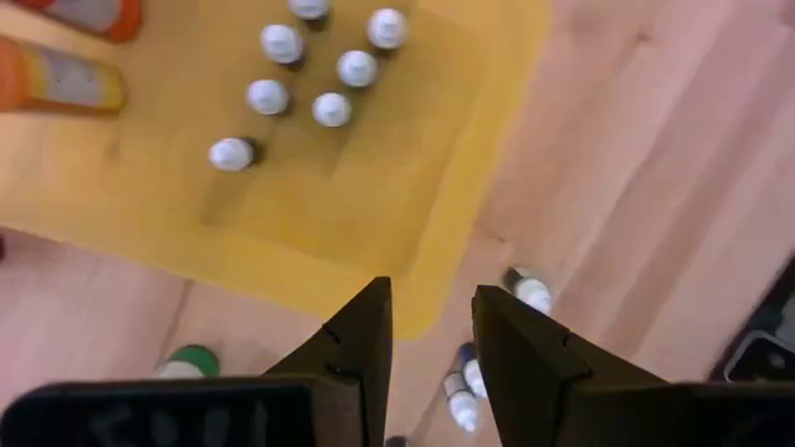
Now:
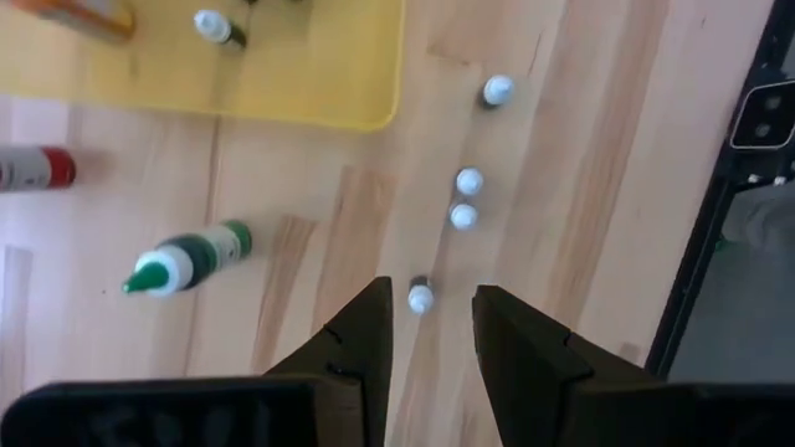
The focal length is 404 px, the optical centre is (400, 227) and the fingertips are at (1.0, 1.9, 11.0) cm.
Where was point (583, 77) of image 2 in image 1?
[611, 280]
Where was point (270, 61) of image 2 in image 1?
[287, 184]
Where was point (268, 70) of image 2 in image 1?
[282, 194]
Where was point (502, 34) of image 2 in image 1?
[546, 219]
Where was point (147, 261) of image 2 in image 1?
out of view
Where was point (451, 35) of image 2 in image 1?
[495, 208]
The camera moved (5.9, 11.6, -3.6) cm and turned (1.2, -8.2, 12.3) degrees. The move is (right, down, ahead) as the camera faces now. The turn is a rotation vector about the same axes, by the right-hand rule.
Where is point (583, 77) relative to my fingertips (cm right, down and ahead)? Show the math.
Same point in image 1: (611, 280)
Lens distortion: small
Without the rotation = (611, 280) rotated by (-1.2, 8.2, -12.3) degrees = (700, 237)
Shift in y = 237 - 77 = 160 px
Pixels from centre = 237 - 227 = 10 px
Depth = (focal length * move down - pixels from centre * move ahead) / shift = (404 * 11.6 - 10 * (-3.6)) / 160 = (4686.4 - (-36)) / 160 = 4722.4 / 160 = 29.5 cm
Right of the camera = (x - centre x) * depth / focal length = (583 - 400) * 29.5 / 404 = 13.4 cm
Down from the camera = (y - centre y) * depth / focal length = (77 - 227) * 29.5 / 404 = -11.0 cm
From the fingertips = (right, down, depth) - fingertips = (13.4, -11.0, 29.5) - (1.0, 1.9, 11.0) = (12.4, -12.9, 18.5) cm
Between the fingers? no
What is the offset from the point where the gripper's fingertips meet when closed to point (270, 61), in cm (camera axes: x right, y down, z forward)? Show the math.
Same point in image 1: (287, 184)
Lens distortion: small
Without the rotation = (287, 184) rotated by (-1.2, 8.2, -12.3) degrees = (342, 212)
Shift in y = 212 - 61 = 151 px
Pixels from centre = 212 - 227 = -15 px
Depth = (focal length * move down - pixels from centre * move ahead) / shift = (404 * 11.6 - (-15) * (-3.6)) / 151 = (4686.4 - 54) / 151 = 4632.4 / 151 = 30.7 cm
Right of the camera ≈ -10.0 cm
Down from the camera ≈ -12.8 cm
From the fingertips = (right, down, depth) - fingertips = (-10.0, -12.8, 30.7) - (1.0, 1.9, 11.0) = (-11.0, -14.7, 19.7) cm
Between the fingers? no
